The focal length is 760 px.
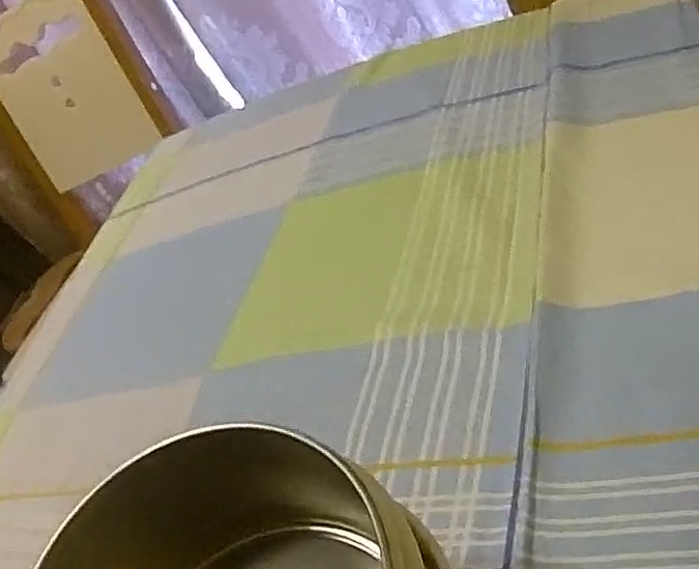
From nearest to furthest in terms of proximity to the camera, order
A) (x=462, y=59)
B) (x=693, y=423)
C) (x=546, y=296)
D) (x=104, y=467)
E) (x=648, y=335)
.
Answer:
(x=693, y=423) < (x=648, y=335) < (x=546, y=296) < (x=104, y=467) < (x=462, y=59)

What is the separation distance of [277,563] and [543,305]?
17.2 centimetres

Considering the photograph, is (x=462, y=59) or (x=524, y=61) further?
(x=462, y=59)

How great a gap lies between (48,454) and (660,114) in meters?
0.401

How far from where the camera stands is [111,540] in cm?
19.5

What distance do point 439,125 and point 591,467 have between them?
297 millimetres

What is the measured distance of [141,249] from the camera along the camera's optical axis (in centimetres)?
58.5

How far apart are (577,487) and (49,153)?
60.01 inches

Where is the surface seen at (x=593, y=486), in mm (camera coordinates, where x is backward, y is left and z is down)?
(-247, -82, 67)

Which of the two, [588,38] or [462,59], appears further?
[462,59]

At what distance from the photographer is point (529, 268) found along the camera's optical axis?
1.145 ft

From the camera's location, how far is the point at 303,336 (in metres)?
0.394

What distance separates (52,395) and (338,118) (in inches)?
11.32

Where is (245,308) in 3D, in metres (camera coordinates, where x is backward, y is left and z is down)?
(-0.442, 0.059, 0.013)

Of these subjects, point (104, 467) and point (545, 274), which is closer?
point (545, 274)

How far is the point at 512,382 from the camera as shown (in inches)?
11.90

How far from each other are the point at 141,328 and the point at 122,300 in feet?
0.172

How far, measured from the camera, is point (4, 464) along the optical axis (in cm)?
45.4

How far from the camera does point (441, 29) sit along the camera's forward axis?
153.7cm

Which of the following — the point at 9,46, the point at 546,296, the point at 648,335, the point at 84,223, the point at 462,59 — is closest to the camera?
the point at 648,335

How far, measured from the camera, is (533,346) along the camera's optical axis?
309 millimetres

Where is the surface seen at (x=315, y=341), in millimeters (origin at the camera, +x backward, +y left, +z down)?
(-388, 17, 28)

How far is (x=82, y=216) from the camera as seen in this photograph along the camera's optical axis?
1.694m
